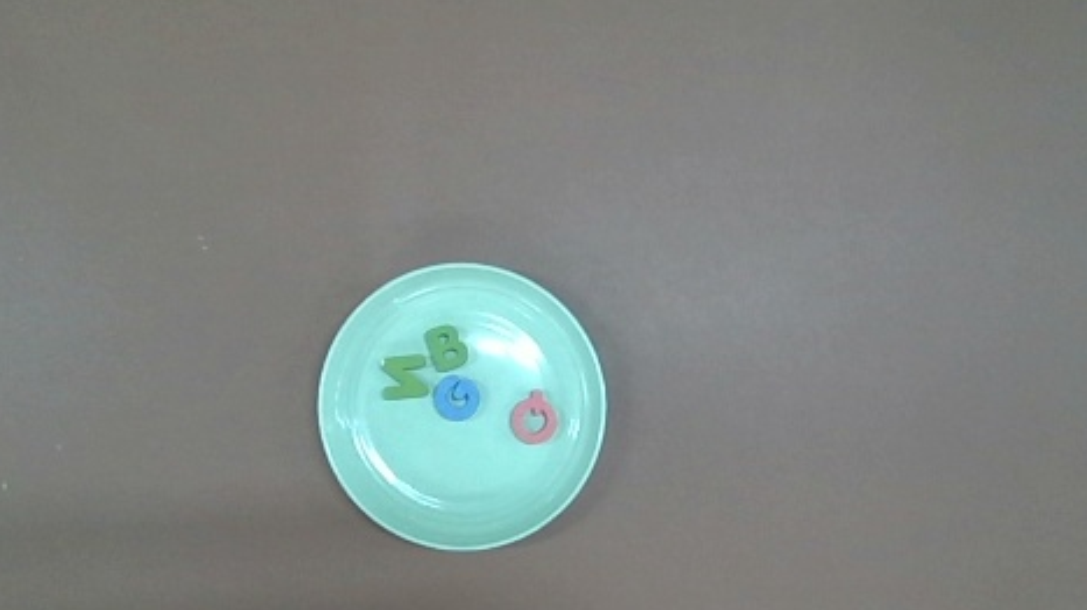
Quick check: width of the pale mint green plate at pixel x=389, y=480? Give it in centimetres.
20
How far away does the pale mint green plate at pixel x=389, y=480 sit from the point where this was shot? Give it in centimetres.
64
